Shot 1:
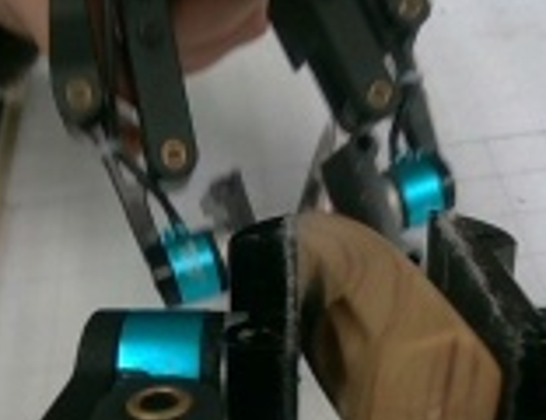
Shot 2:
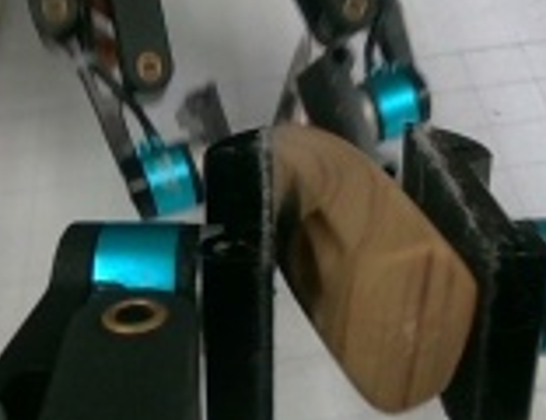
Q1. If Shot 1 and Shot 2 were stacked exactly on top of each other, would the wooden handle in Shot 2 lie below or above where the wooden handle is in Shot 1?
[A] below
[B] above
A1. [B]

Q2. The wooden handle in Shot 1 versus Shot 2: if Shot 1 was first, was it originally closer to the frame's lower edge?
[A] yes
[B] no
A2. [A]

